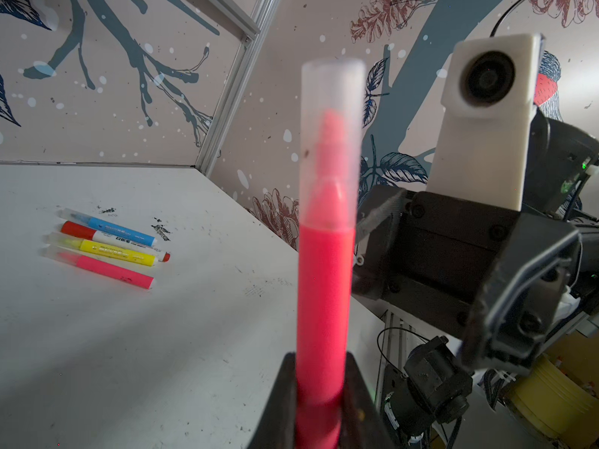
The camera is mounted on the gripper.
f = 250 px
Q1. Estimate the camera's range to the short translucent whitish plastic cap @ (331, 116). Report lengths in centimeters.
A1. Depth: 5.6 centimeters.

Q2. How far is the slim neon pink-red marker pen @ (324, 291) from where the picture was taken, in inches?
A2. Its depth is about 2.5 inches.

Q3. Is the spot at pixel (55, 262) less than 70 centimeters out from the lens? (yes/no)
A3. yes

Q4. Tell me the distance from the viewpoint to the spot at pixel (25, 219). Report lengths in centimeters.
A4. It's about 38.8 centimeters away.

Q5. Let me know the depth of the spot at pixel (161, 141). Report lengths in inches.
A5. Roughly 28.2 inches from the viewpoint.

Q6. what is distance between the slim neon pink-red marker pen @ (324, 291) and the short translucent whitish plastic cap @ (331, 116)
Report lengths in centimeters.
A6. Close to 3.9 centimeters.

